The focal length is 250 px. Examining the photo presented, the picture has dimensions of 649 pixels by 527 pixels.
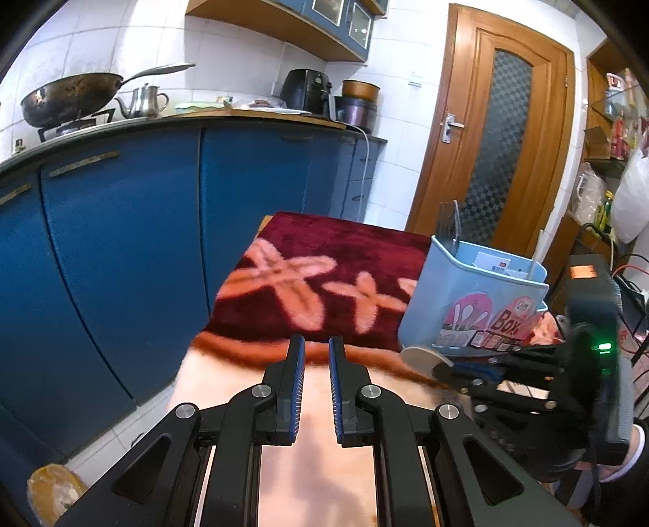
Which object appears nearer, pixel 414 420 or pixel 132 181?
pixel 414 420

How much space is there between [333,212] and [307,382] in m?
1.111

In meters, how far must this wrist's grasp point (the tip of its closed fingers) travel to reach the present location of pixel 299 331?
0.114

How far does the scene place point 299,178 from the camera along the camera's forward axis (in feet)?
2.845

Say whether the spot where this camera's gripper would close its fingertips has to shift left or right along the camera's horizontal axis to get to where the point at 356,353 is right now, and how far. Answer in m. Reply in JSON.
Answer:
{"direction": "right", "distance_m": 0.034}

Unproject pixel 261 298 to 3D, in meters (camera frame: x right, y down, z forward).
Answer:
(-0.062, 0.022, 0.264)

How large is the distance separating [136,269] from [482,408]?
25.10 inches

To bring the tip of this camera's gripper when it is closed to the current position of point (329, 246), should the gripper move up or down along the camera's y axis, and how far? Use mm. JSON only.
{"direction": "up", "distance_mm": 83}

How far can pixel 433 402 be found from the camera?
181mm

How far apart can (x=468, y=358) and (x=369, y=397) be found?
0.223m

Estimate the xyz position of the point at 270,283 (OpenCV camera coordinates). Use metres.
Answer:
(-0.056, 0.007, 0.285)

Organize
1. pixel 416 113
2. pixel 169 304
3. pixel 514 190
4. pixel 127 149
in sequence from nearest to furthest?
pixel 127 149
pixel 169 304
pixel 514 190
pixel 416 113

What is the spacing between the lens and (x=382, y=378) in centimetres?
20.0

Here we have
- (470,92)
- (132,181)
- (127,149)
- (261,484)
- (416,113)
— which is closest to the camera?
(261,484)

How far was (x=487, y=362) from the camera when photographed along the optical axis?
158 millimetres

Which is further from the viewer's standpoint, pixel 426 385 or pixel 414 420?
pixel 426 385

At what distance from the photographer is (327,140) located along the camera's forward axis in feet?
2.944

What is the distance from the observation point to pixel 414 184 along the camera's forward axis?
4.560ft

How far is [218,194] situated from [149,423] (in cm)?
75.6

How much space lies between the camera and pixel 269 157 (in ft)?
2.247

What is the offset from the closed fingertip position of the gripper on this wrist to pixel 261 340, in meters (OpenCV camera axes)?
(-0.052, 0.022, 0.086)

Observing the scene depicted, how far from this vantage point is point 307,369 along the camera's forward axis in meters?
0.198

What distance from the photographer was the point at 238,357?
196mm

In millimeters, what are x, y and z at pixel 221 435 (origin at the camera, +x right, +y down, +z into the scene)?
(-27, 44, 56)

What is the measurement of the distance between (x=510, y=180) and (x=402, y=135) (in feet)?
2.298

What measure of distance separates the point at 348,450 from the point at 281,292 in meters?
0.178

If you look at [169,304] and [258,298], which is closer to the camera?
[258,298]
